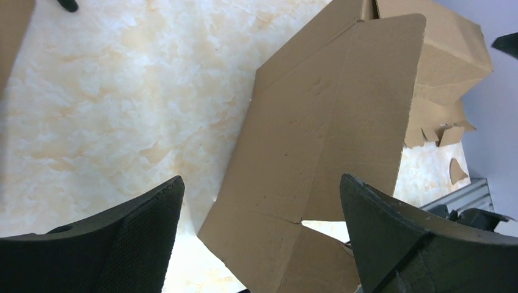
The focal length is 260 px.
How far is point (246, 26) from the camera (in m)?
0.477
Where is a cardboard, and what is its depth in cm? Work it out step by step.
Pixel: (457, 174)
Endpoints: (450, 161), (460, 180)
Size in pixels = √((460 - 450)² + (180 - 161)²) = 21 px
Physical size ≈ 5.8 cm
Depth = focal length × physical size / size in pixels = 260 × 5.8 / 21 = 71.8 cm
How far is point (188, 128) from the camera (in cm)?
41.4
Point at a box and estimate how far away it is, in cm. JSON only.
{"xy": [346, 82], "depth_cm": 20.8}
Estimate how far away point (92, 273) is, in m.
0.069
